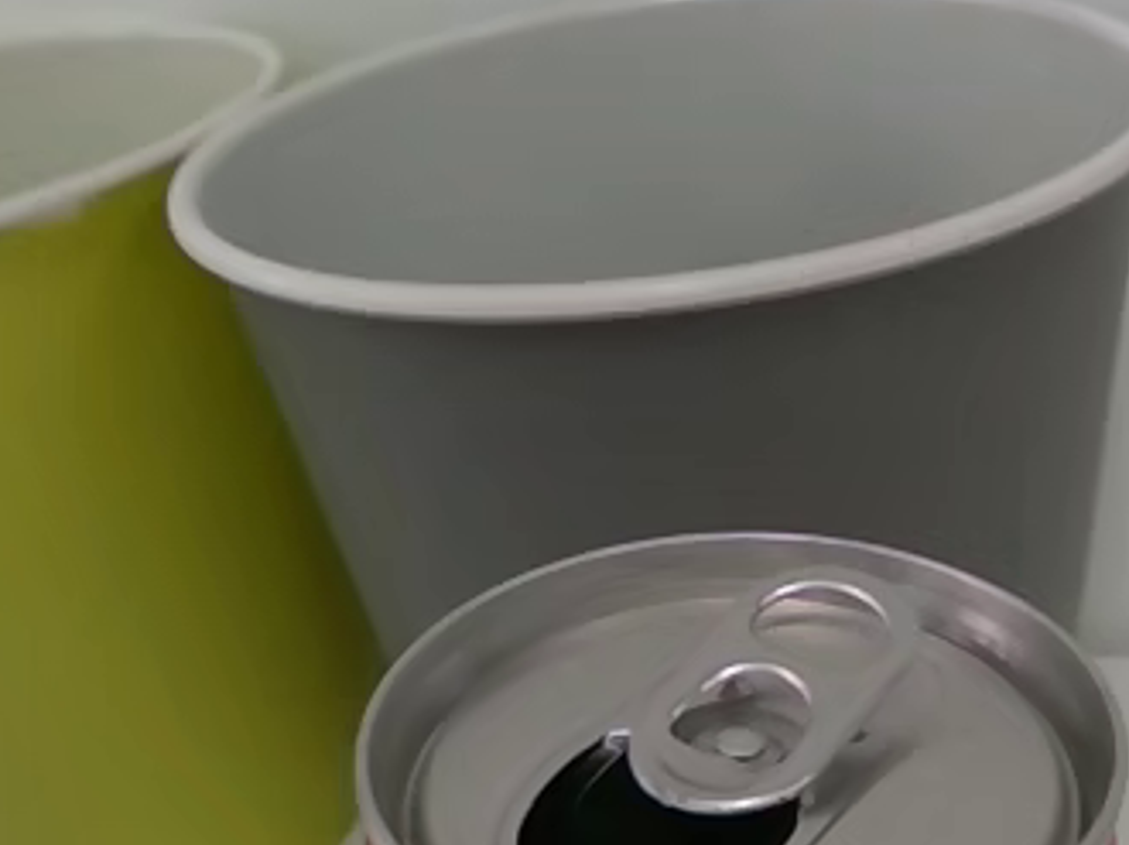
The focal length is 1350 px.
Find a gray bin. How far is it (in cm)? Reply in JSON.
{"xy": [699, 306], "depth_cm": 20.8}
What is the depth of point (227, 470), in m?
0.35
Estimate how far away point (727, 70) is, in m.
0.38
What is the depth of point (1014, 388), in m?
0.24
